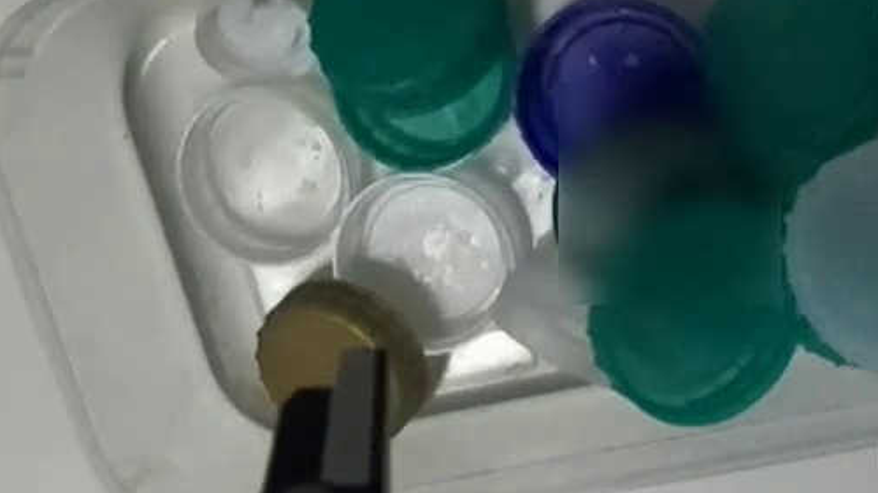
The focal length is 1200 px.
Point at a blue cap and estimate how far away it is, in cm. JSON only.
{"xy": [615, 72], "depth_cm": 23.3}
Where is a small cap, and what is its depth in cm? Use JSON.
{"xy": [819, 14], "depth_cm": 21.9}
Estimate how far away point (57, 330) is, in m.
0.25
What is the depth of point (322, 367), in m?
0.26
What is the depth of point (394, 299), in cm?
26.7
